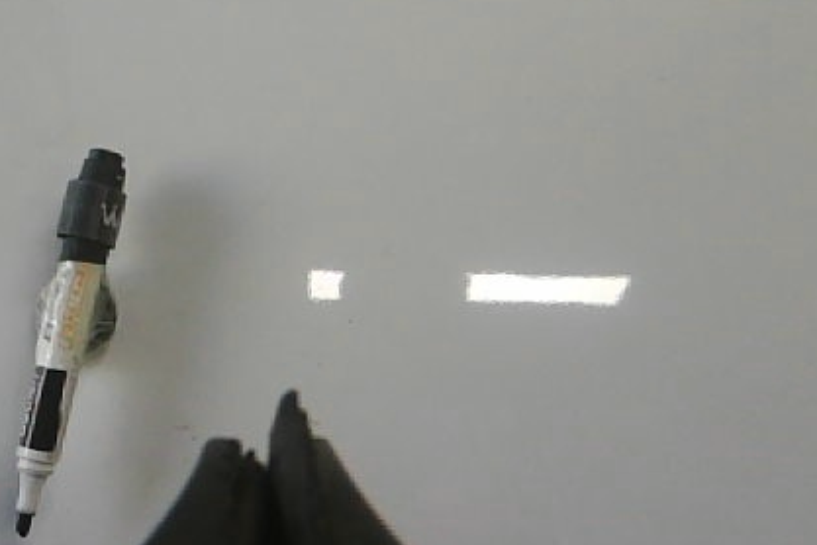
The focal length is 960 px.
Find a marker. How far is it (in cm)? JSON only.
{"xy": [89, 222], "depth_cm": 34.0}
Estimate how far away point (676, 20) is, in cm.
38.0
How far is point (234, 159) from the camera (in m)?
0.37
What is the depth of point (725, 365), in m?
0.37
